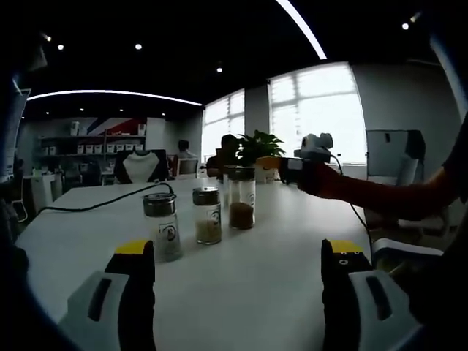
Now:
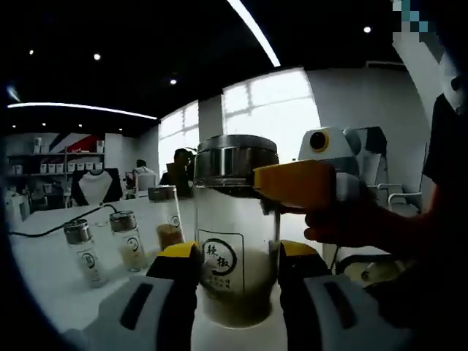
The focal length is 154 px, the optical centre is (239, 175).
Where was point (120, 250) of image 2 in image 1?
[198, 223]
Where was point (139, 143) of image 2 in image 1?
[182, 128]
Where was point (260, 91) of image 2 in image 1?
[307, 83]
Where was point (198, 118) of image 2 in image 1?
[244, 106]
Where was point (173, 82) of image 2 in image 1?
[219, 70]
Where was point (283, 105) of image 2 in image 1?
[329, 99]
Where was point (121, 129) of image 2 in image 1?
[163, 114]
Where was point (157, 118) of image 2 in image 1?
[202, 105]
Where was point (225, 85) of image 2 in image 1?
[272, 75]
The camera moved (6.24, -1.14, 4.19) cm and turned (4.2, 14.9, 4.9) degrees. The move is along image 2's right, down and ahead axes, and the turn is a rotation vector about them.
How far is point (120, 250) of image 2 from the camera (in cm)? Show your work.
In image 1: (198, 223)
Lens distortion: too large to triangulate
Depth ≈ 15.4 cm
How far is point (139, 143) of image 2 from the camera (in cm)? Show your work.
In image 1: (182, 128)
Lens distortion: too large to triangulate
Depth ≈ 444.3 cm
